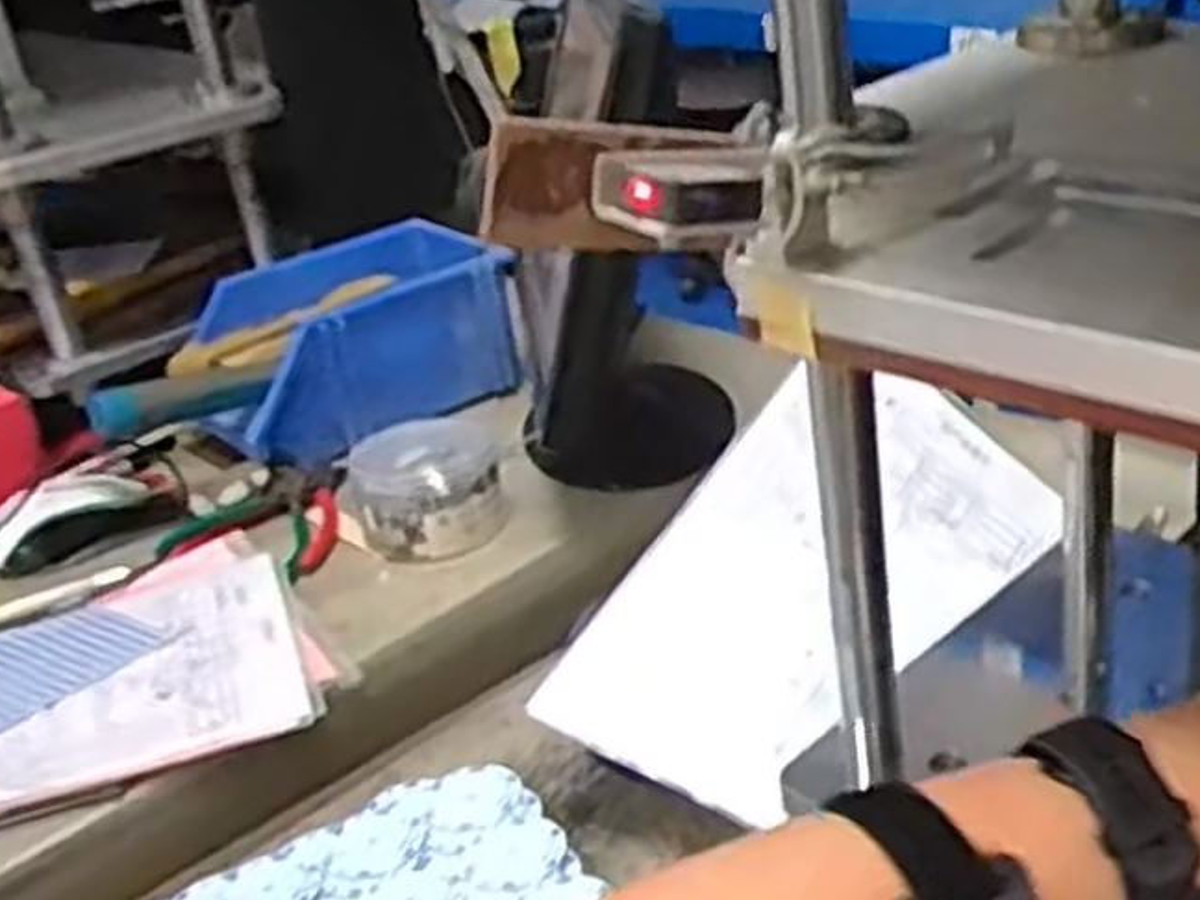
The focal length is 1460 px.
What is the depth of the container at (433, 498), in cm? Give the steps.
Endpoints: (338, 499), (507, 500)
Physical span ≈ 11.7 cm
Span in the image = √((507 - 338)² + (500 - 499)²) = 169 px
Depth = focal length × physical span / span in the image = 1460 × 11.7 / 169 = 101.1 cm
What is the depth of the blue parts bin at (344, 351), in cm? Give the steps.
Endpoints: (204, 423), (514, 325)
Physical span ≈ 26.2 cm
Span in the image = √((514 - 204)² + (423 - 325)²) = 325 px
Depth = focal length × physical span / span in the image = 1460 × 26.2 / 325 = 117.7 cm
